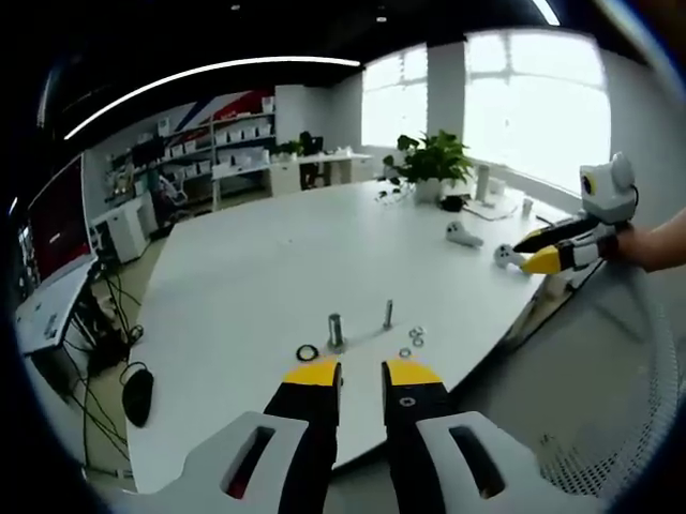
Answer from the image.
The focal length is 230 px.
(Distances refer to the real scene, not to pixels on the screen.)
point (218, 174) / point (203, 197) distance: 7.9 ft
nearest to cam (point (455, 260)|point (384, 101)): Point (455, 260)
further back: point (262, 121) or point (218, 174): Point (262, 121)
nearer of point (280, 368) and point (203, 197): Point (280, 368)
estimated depth of point (287, 99): 13.7 ft
point (455, 260) distance from point (280, 368): 1.6 ft
